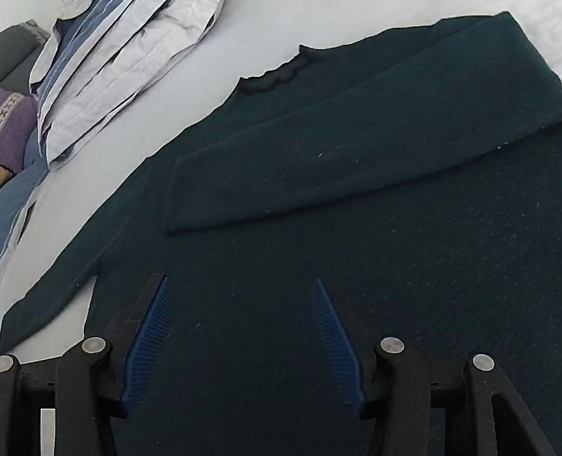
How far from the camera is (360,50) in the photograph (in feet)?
0.950

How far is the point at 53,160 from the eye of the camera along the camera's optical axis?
77.6 cm

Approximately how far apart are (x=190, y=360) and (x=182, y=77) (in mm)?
540

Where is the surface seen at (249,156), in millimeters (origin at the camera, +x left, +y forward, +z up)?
(27, 282, 63)

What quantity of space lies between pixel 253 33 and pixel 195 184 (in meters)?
0.357

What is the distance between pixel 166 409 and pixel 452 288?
19.1 cm

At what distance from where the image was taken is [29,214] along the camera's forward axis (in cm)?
74.7

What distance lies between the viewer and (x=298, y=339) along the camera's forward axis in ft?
0.575

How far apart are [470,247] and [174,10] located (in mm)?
726

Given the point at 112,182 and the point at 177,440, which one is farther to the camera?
the point at 112,182

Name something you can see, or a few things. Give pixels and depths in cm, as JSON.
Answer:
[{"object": "dark green sweater", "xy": [434, 230], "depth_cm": 16.5}, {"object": "folded duvet", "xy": [139, 19], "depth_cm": 59.3}]

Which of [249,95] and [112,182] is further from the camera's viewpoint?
[112,182]

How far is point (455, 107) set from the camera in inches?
7.68

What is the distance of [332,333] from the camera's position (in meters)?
0.092

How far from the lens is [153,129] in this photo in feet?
1.640

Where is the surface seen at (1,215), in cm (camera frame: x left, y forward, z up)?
(84.2, 73.2, 2.5)

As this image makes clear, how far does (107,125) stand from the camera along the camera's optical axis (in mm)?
704

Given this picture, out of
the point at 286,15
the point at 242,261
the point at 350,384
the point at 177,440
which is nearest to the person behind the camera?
the point at 350,384
